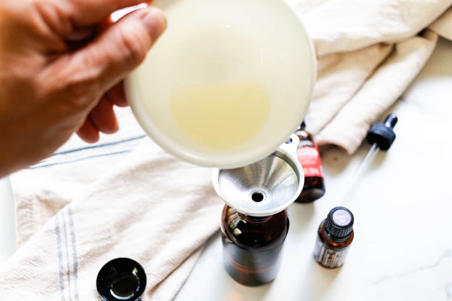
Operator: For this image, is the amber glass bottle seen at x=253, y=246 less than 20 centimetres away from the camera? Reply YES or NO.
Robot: NO
